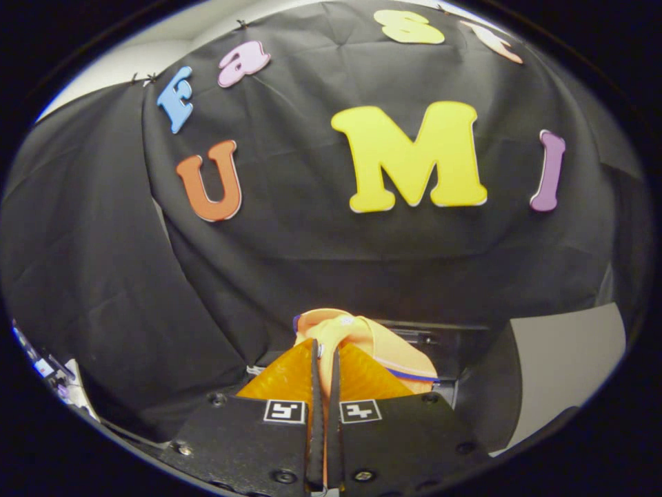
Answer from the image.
(1) Measure the black cloth wall at pixel x=308, y=235 to the spot at pixel x=281, y=337, straight line.
Solution: 69.8 centimetres
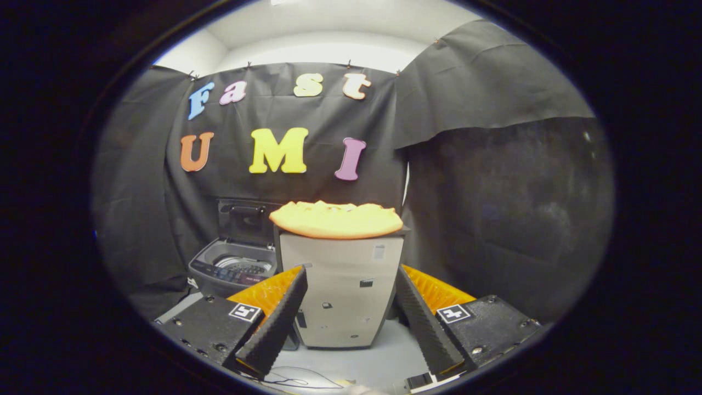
(2) Measure the pale grey cabinet at pixel x=340, y=291 to the spot at pixel x=352, y=266, straight line.
Solution: 13.0 centimetres
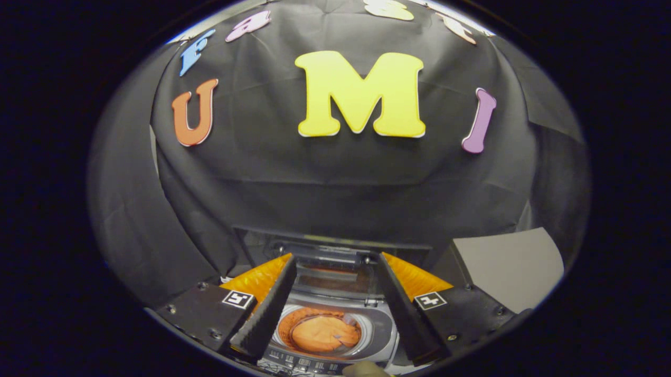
(3) Measure the spot at pixel x=262, y=131 to the spot at pixel x=417, y=87, straight line.
Solution: 48.3 centimetres
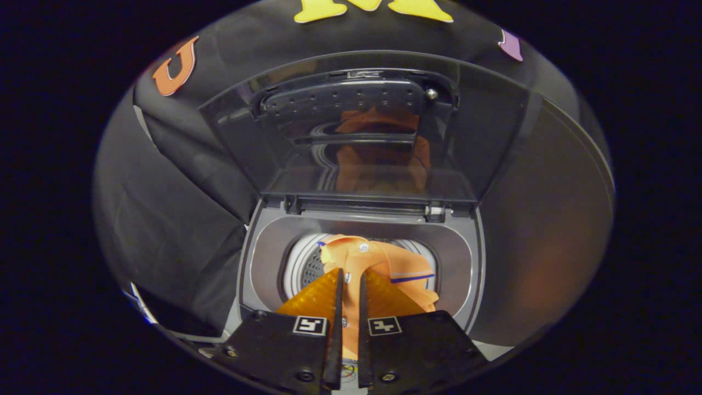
(4) Measure the spot at pixel x=277, y=317 to the spot at pixel x=272, y=293, straight line.
Solution: 26.3 centimetres
